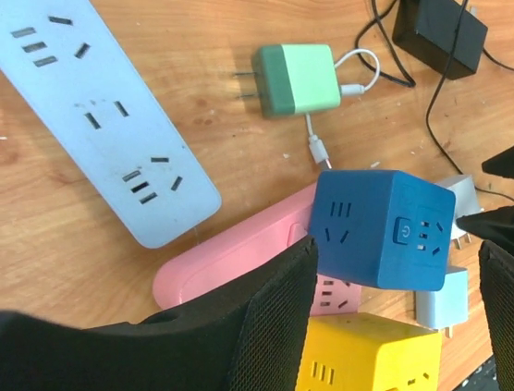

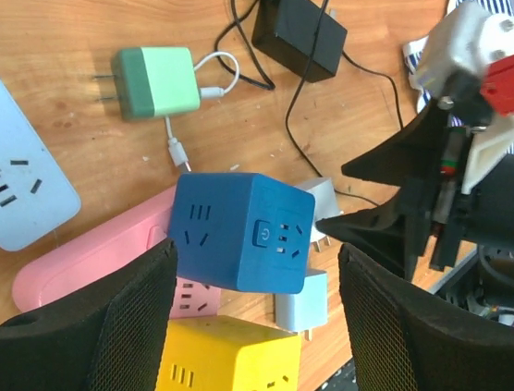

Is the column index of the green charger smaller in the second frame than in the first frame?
yes
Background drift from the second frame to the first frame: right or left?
right
